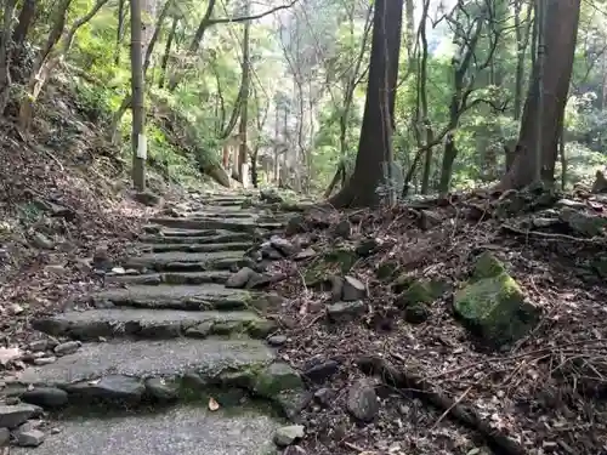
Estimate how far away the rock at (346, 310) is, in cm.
388.5
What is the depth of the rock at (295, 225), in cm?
622.9
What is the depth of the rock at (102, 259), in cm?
543.4
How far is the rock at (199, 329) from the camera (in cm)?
409.8
